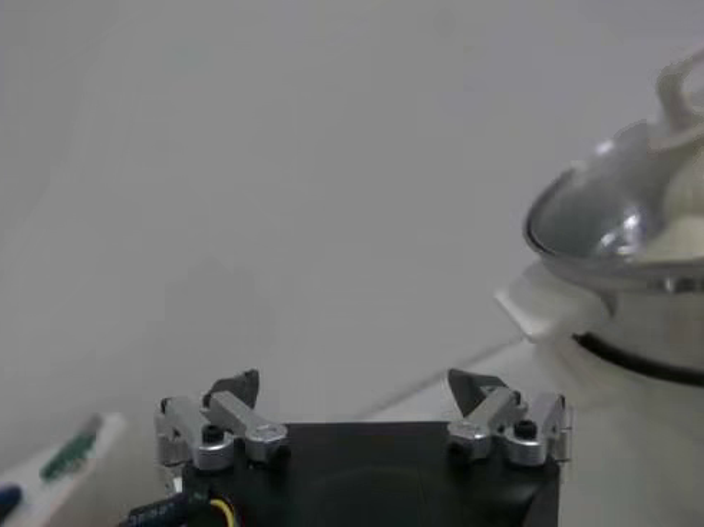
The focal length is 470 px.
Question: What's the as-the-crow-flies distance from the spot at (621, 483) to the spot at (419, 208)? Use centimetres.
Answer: 34.8 cm.

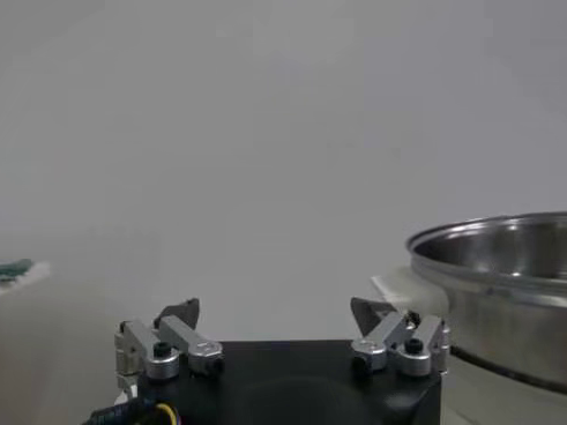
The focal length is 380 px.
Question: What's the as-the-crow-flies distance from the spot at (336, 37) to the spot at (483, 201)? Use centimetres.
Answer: 35.5 cm.

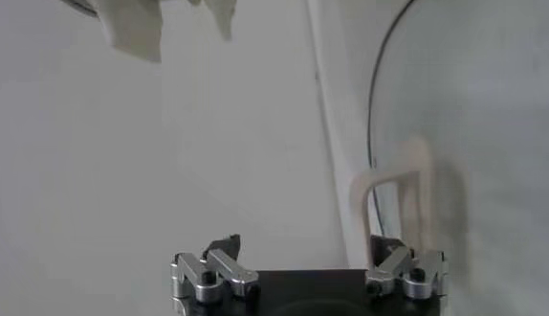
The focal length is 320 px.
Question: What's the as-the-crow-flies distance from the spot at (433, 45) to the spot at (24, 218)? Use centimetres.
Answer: 60.6 cm.

